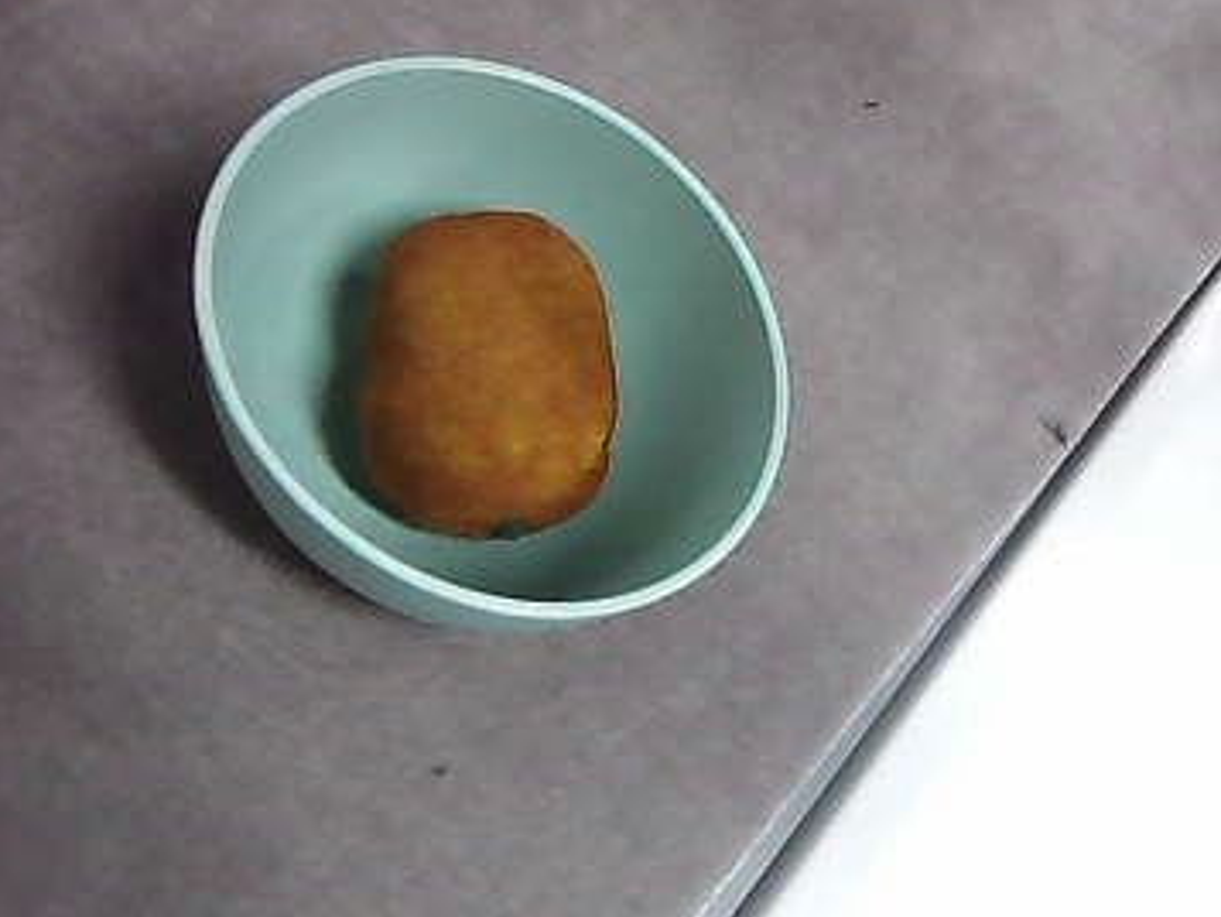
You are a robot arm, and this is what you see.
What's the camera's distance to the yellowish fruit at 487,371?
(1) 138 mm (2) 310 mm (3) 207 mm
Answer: 2
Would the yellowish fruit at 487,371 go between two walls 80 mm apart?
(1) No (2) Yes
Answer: 2
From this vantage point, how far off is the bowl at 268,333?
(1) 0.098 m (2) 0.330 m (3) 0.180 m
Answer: 2
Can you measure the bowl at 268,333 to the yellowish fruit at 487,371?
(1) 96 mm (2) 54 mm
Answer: 2
